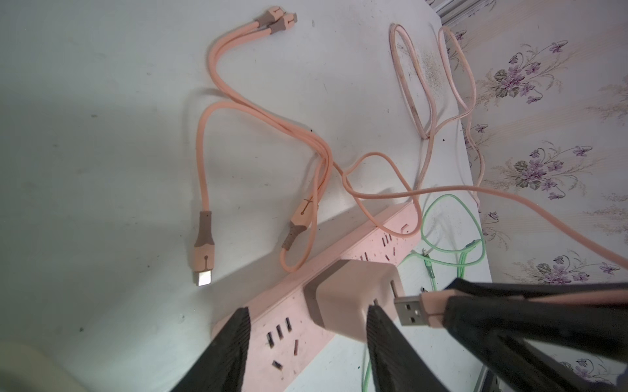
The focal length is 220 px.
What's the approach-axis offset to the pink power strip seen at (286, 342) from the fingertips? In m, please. 0.015 m
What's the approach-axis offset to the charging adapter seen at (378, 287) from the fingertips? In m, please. 0.019 m
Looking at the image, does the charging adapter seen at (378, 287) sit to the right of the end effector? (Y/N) Y
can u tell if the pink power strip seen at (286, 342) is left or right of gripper Left
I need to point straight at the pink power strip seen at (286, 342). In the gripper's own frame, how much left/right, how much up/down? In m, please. 0.014 m left / 0.041 m down
